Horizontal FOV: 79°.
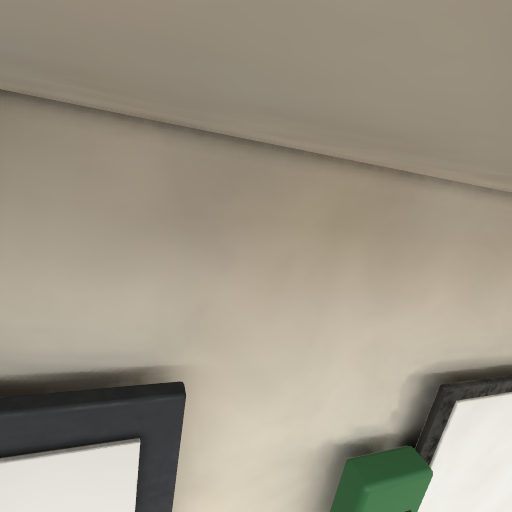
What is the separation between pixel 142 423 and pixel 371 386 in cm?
73.8

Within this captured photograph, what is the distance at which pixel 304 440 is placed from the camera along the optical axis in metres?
1.006

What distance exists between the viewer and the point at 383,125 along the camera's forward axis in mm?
251

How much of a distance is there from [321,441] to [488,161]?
0.997 meters

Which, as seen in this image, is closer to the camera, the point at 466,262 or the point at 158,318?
the point at 158,318

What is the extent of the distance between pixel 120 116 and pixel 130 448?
0.632 metres

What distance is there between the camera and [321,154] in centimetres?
70.6

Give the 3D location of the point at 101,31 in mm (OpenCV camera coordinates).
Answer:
(-72, -104, 144)

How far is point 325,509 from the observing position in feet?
3.848

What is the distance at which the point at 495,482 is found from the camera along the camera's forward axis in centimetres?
128.0

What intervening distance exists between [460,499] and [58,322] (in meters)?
1.577

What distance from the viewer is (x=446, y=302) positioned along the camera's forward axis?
1016 millimetres

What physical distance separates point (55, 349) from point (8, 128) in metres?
0.430

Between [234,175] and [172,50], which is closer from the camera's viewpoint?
[172,50]

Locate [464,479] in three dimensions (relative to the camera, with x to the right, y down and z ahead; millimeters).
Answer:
(791, 848, 1178)

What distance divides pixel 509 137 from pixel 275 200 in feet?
1.668

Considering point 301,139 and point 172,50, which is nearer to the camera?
point 172,50

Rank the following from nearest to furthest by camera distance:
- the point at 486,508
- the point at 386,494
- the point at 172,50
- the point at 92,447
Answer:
the point at 172,50, the point at 92,447, the point at 386,494, the point at 486,508

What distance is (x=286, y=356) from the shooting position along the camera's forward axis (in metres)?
0.866

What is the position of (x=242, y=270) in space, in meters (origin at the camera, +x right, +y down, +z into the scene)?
(-0.032, 0.034, 0.735)

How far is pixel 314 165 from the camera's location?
709 mm

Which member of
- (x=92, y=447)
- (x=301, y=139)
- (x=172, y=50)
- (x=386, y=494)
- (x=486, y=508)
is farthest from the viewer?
(x=486, y=508)

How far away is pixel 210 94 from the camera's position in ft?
0.809
